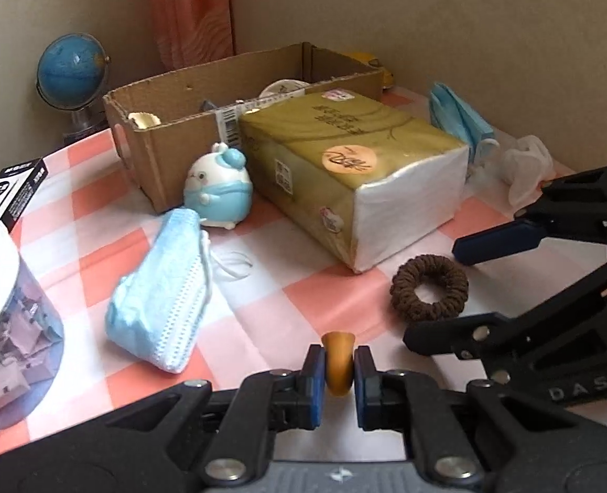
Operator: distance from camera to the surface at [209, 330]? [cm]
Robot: Estimated at 20.0 cm.
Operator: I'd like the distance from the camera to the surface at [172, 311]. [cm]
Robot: It's roughly 18.3 cm from the lens.
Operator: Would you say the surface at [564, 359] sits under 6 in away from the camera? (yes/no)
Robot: yes
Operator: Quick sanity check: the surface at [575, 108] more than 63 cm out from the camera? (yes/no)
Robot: no
